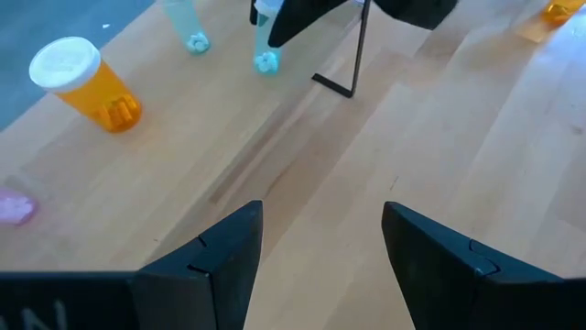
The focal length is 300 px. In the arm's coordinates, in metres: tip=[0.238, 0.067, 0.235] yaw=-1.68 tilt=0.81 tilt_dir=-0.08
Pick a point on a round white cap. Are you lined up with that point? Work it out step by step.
Round white cap: at (64, 65)
Spot straight below the gripper: (314, 283)
Gap right in the picture ≈ -0.173 m
Gap up in the picture ≈ 0.125 m
Picture right, in the arm's axes = (cos(yaw), sin(yaw)) = (cos(-1.68), sin(-1.68)) = (-0.109, -0.994)
Picture up, in the arm's axes = (-sin(yaw), cos(yaw)) = (0.994, -0.109)
Move = gap right * picture right + gap up * picture up = -0.173 * (-0.109, -0.994) + 0.125 * (0.994, -0.109) = (0.143, 0.158) m
Target = tip + move = (0.238, 0.067) + (0.143, 0.158) = (0.381, 0.225) m
Length of the move = sqrt(0.143^2 + 0.158^2) = 0.213 m
Lined up (within 0.02 m)? 0.213 >= 0.02, so no
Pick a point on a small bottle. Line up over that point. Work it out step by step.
Small bottle: at (200, 40)
Spot straight below the gripper: (314, 283)
Gap right in the picture ≈ -0.103 m
Gap up in the picture ≈ 0.200 m
Picture right, in the arm's axes = (cos(yaw), sin(yaw)) = (cos(-1.68), sin(-1.68)) = (-0.109, -0.994)
Picture up, in the arm's axes = (-sin(yaw), cos(yaw)) = (0.994, -0.109)
Move = gap right * picture right + gap up * picture up = -0.103 * (-0.109, -0.994) + 0.200 * (0.994, -0.109) = (0.210, 0.081) m
Target = tip + move = (0.238, 0.067) + (0.210, 0.081) = (0.448, 0.148) m
Length of the move = sqrt(0.210^2 + 0.081^2) = 0.225 m
Already lined up (within 0.02 m)? 0.225 >= 0.02, so no
